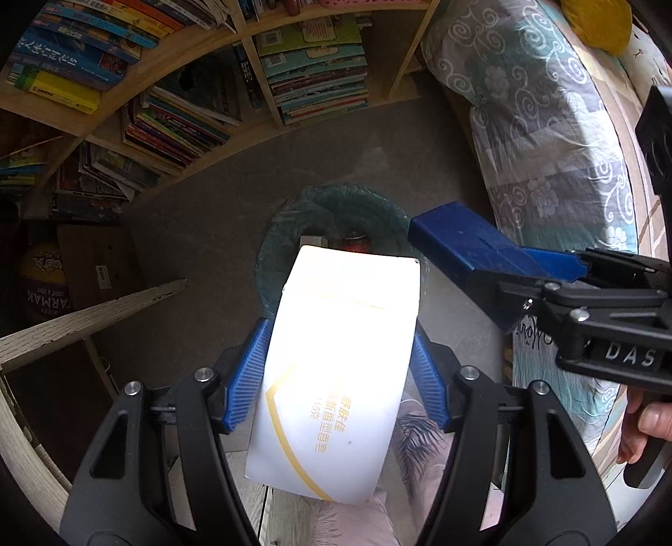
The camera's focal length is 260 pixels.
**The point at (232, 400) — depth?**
roughly 6.6 cm

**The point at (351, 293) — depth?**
roughly 10.3 cm

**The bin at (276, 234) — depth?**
roughly 35.6 cm

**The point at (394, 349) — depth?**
roughly 9.1 cm

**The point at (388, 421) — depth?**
roughly 8.0 cm

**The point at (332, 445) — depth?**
roughly 7.7 cm

